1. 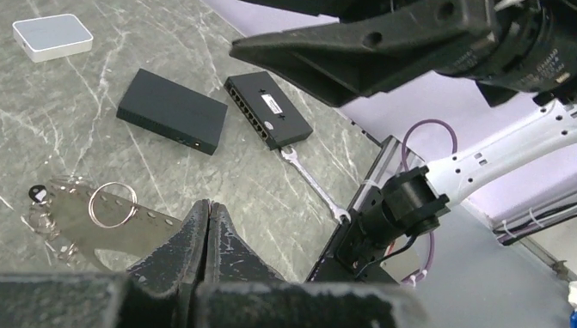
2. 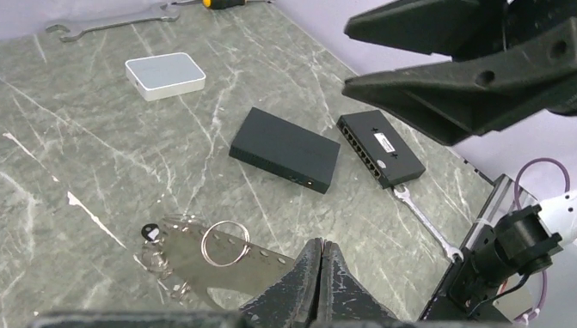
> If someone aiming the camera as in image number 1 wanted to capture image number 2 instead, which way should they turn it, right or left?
left
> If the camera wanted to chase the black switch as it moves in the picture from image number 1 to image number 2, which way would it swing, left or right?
right
